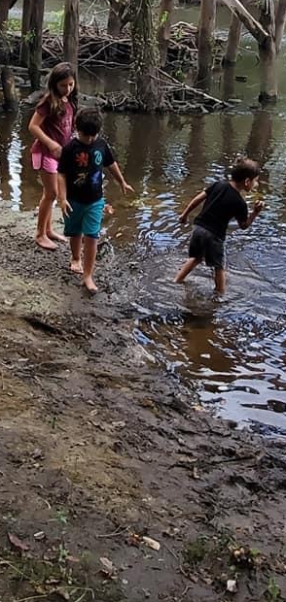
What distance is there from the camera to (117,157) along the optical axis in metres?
10.2

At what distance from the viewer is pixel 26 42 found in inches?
514

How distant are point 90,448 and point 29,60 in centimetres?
1115

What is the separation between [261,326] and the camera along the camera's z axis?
18.4 feet

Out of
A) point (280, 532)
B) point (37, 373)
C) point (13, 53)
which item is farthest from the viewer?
point (13, 53)

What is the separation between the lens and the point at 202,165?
1002 cm

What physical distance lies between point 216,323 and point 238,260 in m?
1.44

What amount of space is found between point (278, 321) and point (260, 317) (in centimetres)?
15

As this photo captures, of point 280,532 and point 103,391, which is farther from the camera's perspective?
point 103,391

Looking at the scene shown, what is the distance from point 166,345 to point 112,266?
1.39 meters

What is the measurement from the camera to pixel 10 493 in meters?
2.99

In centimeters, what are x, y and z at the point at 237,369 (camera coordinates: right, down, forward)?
(65, 45, 501)

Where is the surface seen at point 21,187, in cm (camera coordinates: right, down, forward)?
(-152, -143, 855)

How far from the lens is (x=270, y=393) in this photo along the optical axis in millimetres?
4773

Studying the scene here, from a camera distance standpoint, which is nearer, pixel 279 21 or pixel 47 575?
pixel 47 575

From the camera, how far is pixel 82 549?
2798 mm

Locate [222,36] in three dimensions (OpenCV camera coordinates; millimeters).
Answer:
(2718, -8949, 22528)

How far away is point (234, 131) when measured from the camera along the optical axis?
39.2ft

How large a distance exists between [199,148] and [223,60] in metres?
7.70

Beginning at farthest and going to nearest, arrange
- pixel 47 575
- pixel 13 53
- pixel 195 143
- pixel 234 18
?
1. pixel 234 18
2. pixel 13 53
3. pixel 195 143
4. pixel 47 575

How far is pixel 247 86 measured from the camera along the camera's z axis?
15603 mm

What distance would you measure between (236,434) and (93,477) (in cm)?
115

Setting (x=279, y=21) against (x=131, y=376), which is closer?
(x=131, y=376)
